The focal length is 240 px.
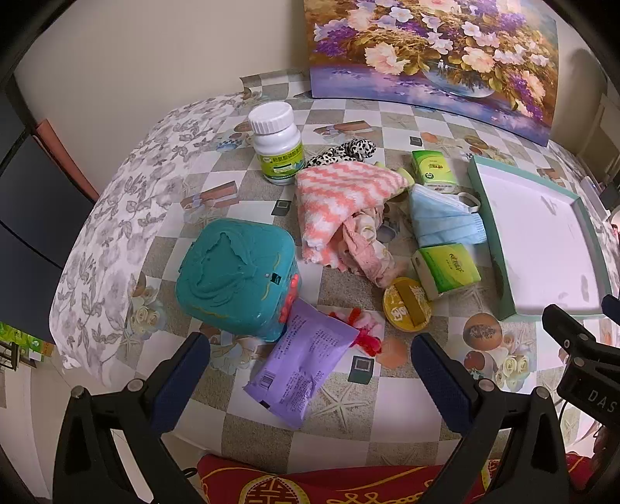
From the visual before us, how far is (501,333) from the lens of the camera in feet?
0.61

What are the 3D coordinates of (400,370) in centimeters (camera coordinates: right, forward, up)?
(8.4, 19.2, -9.6)

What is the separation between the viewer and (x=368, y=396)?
0.19 metres

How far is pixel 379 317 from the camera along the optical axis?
8.54 inches

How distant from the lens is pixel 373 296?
22.7 centimetres

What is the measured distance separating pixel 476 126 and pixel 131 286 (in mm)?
681

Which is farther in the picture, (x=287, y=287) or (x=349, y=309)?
(x=349, y=309)

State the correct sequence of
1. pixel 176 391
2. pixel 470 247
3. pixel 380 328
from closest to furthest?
pixel 176 391 < pixel 380 328 < pixel 470 247

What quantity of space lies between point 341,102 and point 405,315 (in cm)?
42.7

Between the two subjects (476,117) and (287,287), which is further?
(476,117)

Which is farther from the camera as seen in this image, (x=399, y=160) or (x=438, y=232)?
(x=399, y=160)

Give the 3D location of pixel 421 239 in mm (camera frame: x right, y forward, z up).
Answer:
(118, 229, 28)

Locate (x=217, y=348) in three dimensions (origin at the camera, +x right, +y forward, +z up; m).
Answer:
(-0.094, 0.221, -0.085)

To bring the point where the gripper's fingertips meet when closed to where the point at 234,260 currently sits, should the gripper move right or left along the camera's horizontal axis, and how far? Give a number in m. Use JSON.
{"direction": "left", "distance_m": 0.051}

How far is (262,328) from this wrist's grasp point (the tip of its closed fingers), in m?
0.04

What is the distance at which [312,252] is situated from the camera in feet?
0.75

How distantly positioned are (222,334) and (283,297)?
101mm

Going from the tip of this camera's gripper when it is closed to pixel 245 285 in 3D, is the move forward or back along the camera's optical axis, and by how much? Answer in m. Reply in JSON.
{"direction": "forward", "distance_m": 0.021}

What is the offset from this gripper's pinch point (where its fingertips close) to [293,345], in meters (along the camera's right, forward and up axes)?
(-0.012, 0.058, -0.031)

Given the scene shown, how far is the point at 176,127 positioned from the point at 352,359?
641 mm

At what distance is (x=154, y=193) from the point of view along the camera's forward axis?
0.35 meters

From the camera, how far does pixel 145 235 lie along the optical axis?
0.31 meters

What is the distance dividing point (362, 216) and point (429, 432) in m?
0.21

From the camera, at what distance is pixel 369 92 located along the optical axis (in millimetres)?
382

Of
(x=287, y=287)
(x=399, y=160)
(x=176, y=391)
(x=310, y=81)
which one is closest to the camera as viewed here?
(x=176, y=391)

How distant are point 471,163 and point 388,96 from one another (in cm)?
24.3

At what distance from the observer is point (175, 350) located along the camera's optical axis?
22.4 centimetres
